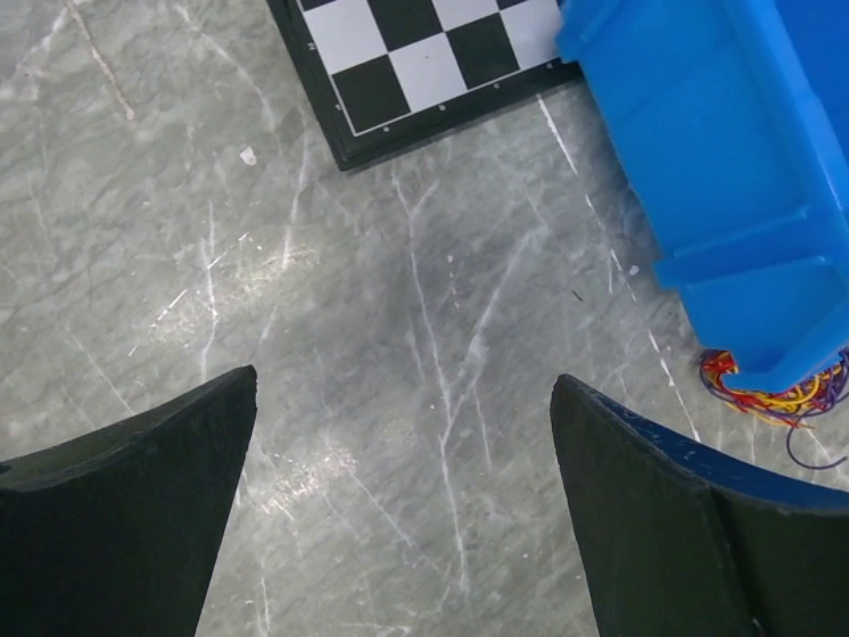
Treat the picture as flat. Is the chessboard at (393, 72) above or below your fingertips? above
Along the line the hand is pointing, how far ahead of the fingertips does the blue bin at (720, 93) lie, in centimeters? about 12.6 centimeters
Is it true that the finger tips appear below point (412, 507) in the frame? no
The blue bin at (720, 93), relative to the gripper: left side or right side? right
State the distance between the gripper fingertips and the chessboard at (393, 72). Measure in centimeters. about 21.6 centimeters
